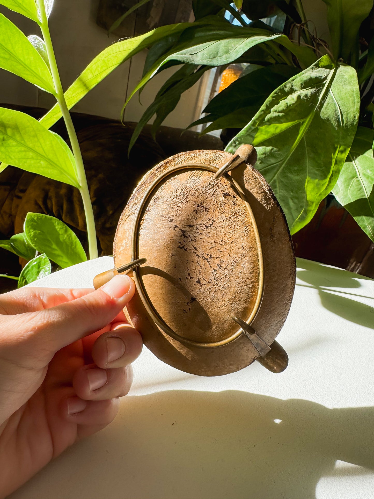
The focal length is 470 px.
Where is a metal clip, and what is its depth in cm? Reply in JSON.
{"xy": [238, 159], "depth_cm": 25.2}
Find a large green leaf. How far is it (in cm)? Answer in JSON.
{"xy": [222, 48], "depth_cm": 35.6}
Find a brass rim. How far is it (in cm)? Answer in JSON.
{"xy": [140, 279], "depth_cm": 26.6}
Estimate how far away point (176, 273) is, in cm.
25.8
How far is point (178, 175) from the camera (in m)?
0.269
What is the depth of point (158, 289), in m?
0.262
